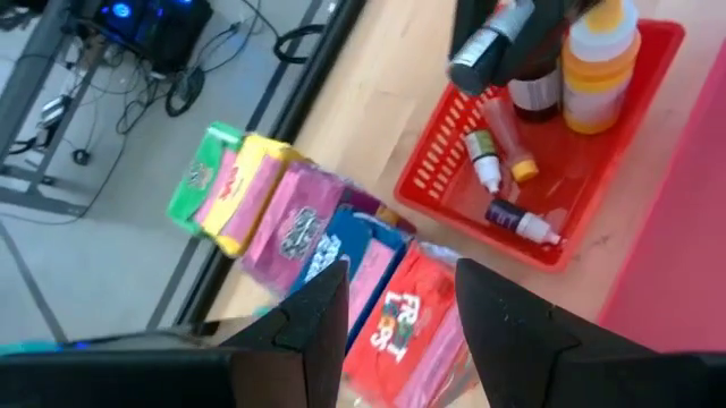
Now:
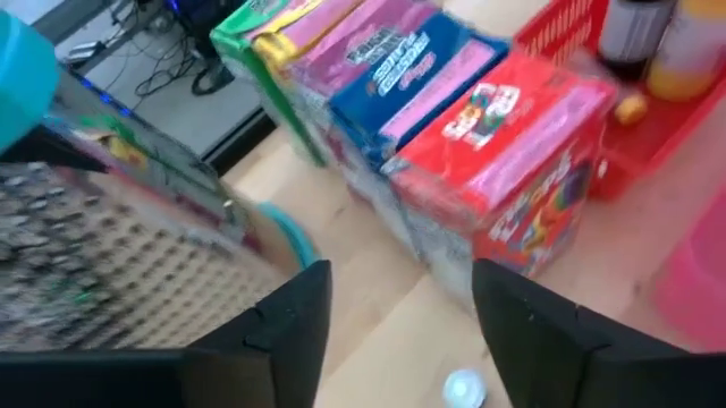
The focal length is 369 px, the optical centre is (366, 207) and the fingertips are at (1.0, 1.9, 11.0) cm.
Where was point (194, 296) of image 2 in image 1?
out of view
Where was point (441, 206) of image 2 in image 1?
out of view
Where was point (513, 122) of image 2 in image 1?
[419, 334]
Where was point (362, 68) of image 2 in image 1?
[295, 268]
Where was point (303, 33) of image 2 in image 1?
[239, 230]
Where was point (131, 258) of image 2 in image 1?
out of view
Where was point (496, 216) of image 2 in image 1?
out of view
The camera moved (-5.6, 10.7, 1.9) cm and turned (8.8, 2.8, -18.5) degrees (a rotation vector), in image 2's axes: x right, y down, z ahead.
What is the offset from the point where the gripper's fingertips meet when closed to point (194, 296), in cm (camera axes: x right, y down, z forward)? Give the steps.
Match in image 1: out of view, so can't triangulate
Estimated depth ≈ 18.9 cm
Right of the camera = (x - centre x) × depth / focal length = (194 - 366) × 18.9 / 369 = -8.8 cm
Down from the camera = (y - centre y) × depth / focal length = (296 - 207) × 18.9 / 369 = 4.6 cm
Offset = (right, down, depth) - fingertips = (-8.8, 4.6, 18.9) - (1.0, 1.9, 11.0) = (-9.8, 2.7, 7.9) cm
Would the fingertips close on that exact spot? no
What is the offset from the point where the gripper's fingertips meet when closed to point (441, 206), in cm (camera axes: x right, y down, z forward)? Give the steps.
Match in image 1: out of view, so can't triangulate
Estimated depth ≈ 12.2 cm
Right of the camera = (x - centre x) × depth / focal length = (441 - 366) × 12.2 / 369 = 2.5 cm
Down from the camera = (y - centre y) × depth / focal length = (206 - 207) × 12.2 / 369 = 0.0 cm
Offset = (right, down, depth) - fingertips = (2.5, 0.0, 12.2) - (1.0, 1.9, 11.0) = (1.5, -1.9, 1.2) cm
Would the fingertips close on that exact spot? no
